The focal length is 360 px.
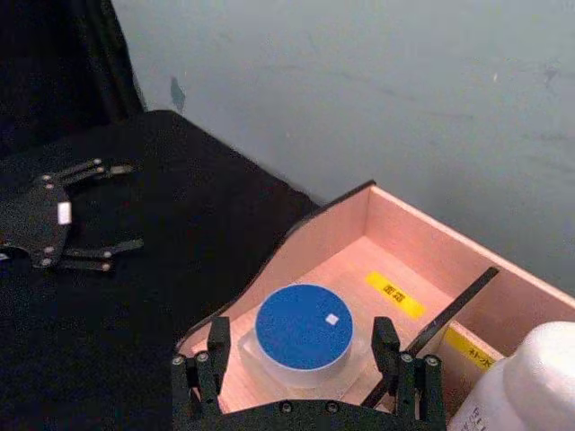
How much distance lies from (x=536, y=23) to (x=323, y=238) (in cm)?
19.6

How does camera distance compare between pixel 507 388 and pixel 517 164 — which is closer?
pixel 507 388

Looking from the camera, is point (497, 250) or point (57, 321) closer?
point (497, 250)

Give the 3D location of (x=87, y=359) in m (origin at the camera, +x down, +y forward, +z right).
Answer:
(0.135, 0.328, -0.185)

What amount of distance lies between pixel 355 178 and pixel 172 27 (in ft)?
1.371

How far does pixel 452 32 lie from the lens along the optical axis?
0.259 m

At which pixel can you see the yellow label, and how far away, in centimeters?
(394, 294), 26.7 centimeters

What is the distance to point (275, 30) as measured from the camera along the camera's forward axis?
15.85 inches

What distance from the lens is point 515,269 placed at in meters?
0.212

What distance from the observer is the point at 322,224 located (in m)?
0.267

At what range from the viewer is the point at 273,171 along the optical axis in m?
0.557

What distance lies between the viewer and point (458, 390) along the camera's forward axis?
0.715 feet

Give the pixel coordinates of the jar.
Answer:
(305,331)

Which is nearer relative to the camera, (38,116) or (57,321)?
(57,321)

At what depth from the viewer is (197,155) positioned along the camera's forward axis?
0.606m

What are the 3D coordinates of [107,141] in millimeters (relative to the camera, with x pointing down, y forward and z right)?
(-141, 666, -337)

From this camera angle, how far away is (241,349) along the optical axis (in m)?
0.237

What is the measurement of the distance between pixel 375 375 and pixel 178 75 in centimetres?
62.5

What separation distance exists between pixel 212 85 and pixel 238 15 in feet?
0.507
